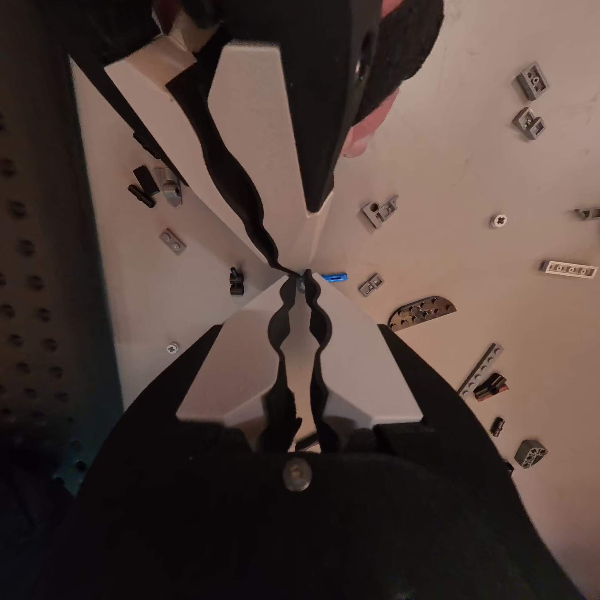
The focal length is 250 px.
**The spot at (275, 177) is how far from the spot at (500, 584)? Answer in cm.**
Close to 9.4cm.

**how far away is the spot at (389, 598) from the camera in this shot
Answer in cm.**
That's 3.6cm.

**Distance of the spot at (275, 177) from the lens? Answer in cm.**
7.4cm, roughly.

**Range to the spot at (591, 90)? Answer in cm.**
13.9cm from the camera.

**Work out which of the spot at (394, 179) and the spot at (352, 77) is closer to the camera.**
The spot at (352, 77), by the look of it.

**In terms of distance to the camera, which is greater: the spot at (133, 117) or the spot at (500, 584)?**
The spot at (133, 117) is deeper.

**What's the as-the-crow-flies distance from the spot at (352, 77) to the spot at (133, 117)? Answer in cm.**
My estimate is 7.7cm.

